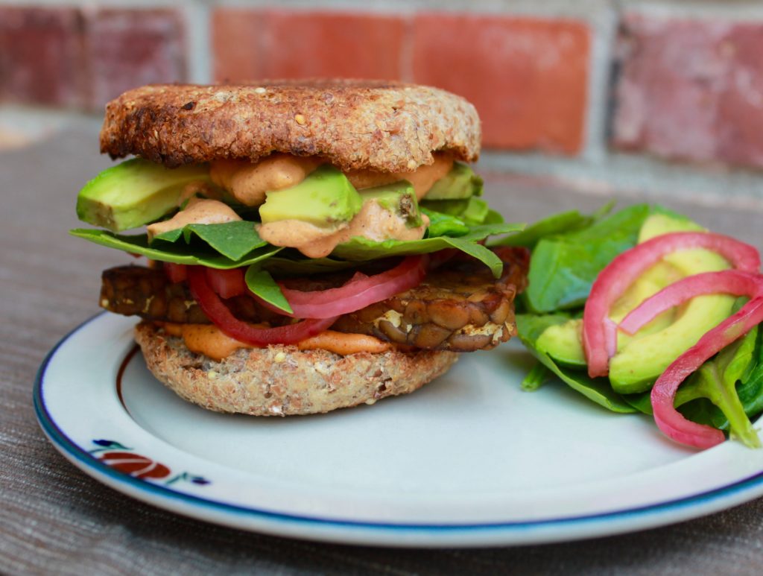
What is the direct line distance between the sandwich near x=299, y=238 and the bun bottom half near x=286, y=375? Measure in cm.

3.6 cm

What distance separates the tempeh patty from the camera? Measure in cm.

32.6 cm

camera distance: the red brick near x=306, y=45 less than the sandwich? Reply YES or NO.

NO

